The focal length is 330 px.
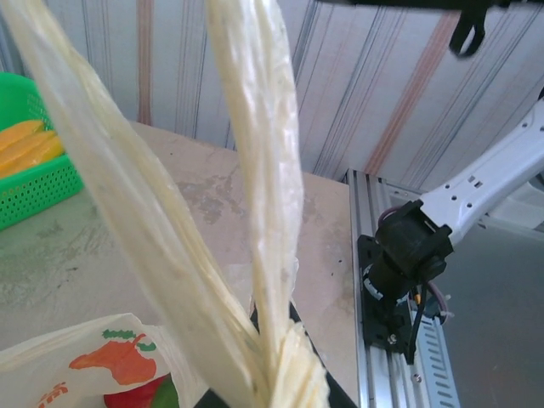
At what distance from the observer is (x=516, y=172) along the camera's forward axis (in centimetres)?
36.5

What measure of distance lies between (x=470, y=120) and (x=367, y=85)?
0.703ft

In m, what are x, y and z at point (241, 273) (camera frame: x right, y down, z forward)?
(-0.038, 0.100, 0.465)

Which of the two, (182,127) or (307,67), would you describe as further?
(182,127)

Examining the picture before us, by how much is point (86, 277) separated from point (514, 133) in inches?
21.28

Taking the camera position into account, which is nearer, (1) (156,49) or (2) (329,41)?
(2) (329,41)

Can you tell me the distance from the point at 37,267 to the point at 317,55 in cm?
55.4

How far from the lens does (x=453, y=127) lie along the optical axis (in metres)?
0.653

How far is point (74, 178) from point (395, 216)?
17.50 inches

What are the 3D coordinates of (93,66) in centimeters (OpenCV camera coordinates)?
(-36.5, -28.2, 68.6)

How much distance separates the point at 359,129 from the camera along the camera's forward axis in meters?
0.686

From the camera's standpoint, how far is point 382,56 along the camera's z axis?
595 millimetres

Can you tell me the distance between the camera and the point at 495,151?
1.260 ft

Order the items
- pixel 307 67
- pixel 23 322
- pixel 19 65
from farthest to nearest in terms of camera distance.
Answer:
pixel 19 65 > pixel 307 67 > pixel 23 322

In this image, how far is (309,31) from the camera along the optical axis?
0.589 meters

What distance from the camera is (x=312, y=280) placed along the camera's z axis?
49.0cm

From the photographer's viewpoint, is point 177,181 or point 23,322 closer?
point 23,322

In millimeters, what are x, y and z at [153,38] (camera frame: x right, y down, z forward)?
(-223, -316, 636)

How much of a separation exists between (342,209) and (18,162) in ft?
1.722

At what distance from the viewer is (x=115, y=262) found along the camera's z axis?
0.432m

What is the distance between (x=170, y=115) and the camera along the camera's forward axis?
0.731m

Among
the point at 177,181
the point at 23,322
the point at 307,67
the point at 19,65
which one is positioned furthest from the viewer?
the point at 19,65

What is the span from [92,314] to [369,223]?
1.536ft
